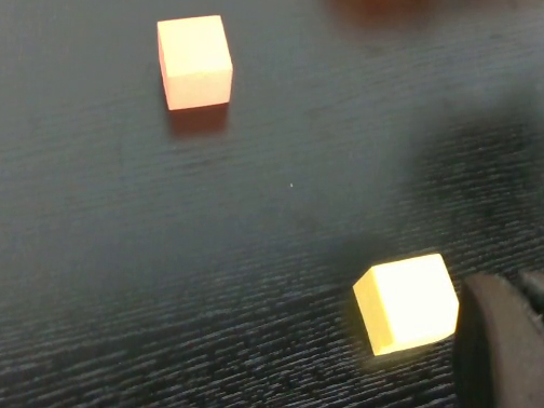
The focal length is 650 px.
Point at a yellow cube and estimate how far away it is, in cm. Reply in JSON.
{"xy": [405, 303], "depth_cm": 30.8}
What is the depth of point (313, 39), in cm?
42.2
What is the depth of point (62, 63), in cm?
39.4
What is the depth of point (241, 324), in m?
0.329
